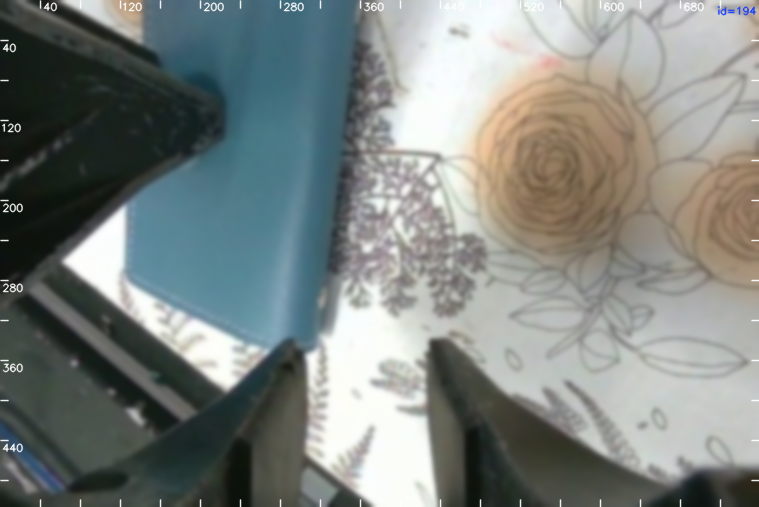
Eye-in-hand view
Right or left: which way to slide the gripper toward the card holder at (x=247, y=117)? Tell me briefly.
The lateral correction needed for the card holder at (x=247, y=117) is to the left.
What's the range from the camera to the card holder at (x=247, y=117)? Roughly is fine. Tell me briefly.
The depth of the card holder at (x=247, y=117) is 7 in.
